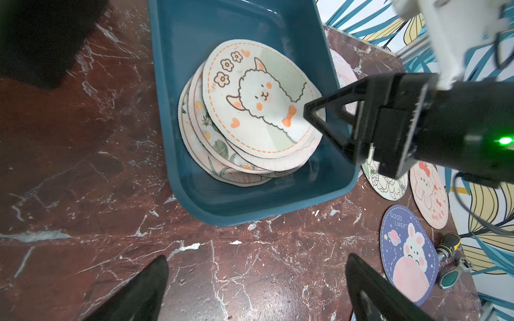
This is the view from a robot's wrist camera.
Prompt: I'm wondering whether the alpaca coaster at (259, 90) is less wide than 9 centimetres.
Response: no

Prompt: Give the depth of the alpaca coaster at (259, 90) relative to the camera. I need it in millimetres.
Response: 263 millimetres

